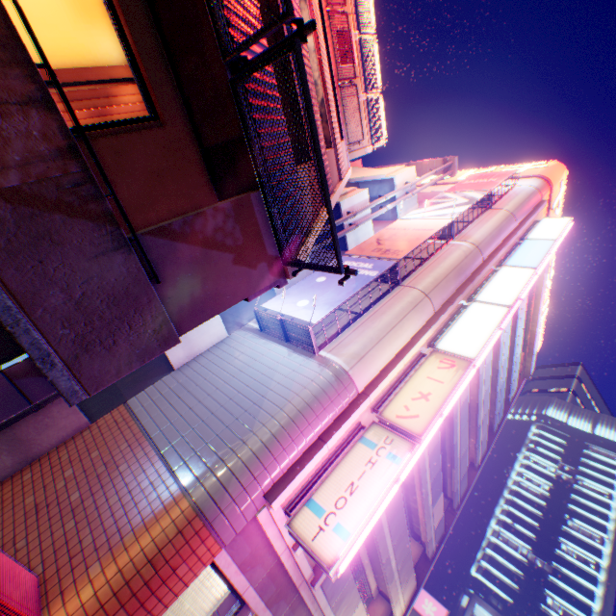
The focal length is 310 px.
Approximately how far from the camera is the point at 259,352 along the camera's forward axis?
9.68 m

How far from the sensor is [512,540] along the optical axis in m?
46.4

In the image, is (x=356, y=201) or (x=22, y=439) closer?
(x=22, y=439)

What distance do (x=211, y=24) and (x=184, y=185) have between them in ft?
6.50

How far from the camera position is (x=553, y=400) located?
2539 inches

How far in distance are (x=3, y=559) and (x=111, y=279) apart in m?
5.27

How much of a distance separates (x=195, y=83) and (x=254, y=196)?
1679 millimetres

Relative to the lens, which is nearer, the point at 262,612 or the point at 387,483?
the point at 387,483

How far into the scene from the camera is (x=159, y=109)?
14.2 ft

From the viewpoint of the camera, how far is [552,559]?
43.5 meters

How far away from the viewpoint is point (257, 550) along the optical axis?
6902mm

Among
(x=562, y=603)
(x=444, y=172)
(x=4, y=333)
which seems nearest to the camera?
(x=4, y=333)

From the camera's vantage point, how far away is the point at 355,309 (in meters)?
10.6

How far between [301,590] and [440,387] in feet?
21.9

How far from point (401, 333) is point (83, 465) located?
910 cm

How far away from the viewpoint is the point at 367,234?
1553 cm

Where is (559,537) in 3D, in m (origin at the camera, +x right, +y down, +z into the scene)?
(37.11, 33.84, 45.41)

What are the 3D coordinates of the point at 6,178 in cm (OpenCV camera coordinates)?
(-244, -105, 249)

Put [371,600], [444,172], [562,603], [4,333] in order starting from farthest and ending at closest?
[562,603] → [444,172] → [371,600] → [4,333]

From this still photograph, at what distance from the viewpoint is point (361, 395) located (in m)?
8.37

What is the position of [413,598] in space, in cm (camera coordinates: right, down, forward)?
(520, 1432, 1520)

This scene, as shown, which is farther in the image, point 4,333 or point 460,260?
point 460,260

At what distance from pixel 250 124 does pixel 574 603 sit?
64030 millimetres
